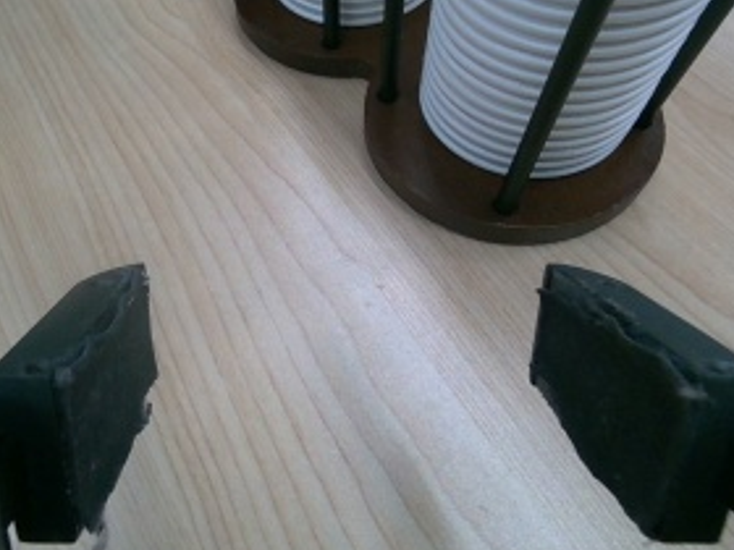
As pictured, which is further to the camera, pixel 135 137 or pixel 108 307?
pixel 135 137

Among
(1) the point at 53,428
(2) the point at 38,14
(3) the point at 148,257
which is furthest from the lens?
(2) the point at 38,14

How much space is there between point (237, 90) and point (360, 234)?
0.090 m

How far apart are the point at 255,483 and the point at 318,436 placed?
0.023 metres

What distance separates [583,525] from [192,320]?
13.0 cm

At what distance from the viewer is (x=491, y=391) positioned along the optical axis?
0.179 metres

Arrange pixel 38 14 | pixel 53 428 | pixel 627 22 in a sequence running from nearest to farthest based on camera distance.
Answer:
pixel 53 428, pixel 627 22, pixel 38 14

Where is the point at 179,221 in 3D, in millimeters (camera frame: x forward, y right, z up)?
(206, -70, 20)

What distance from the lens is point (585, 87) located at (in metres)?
0.168

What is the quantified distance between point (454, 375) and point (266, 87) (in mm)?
144

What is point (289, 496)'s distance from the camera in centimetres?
16.2

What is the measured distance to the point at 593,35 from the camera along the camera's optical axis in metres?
0.130

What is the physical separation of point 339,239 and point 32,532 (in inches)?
5.83

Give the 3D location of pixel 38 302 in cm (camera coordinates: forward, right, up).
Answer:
(18.9, -11.6, -1.0)

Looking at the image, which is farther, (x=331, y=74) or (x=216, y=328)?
(x=331, y=74)

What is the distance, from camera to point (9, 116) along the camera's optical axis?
230mm

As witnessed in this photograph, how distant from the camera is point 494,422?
0.175m

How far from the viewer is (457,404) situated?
17.7 cm

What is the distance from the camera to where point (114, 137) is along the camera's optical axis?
22.6cm

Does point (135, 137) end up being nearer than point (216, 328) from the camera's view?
No

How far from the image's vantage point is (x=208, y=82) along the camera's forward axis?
0.789 ft

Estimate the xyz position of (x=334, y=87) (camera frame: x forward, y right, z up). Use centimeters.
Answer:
(24.0, -1.4, 7.9)

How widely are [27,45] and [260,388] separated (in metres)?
0.208
